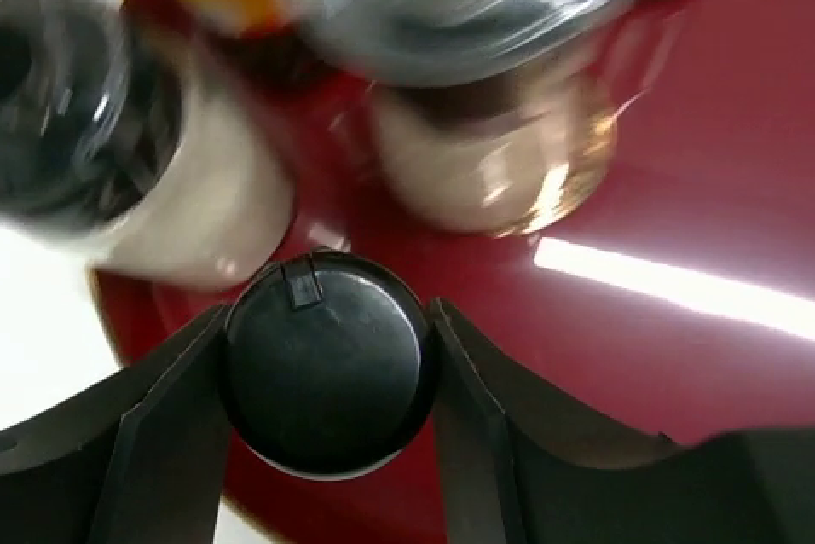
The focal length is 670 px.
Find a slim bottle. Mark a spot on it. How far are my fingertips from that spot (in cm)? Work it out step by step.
Where the fingertips would meet: pixel (331, 316), depth ≈ 14.9 cm
Slim bottle: pixel (80, 130), depth ≈ 13.3 cm
Forward = object depth - fingertip depth = 13.3 - 14.9 = -1.6 cm
Right of the fingertips ≈ -4.9 cm
Down from the fingertips ≈ -3.9 cm
Distance = √(forward² + right² + down²) = √((-1.6)² + (-4.9)² + (-3.9)²) = 6.5 cm
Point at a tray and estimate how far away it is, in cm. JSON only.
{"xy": [713, 295], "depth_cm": 21.2}
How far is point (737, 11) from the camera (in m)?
0.229
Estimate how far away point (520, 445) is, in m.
0.071
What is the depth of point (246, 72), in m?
0.238
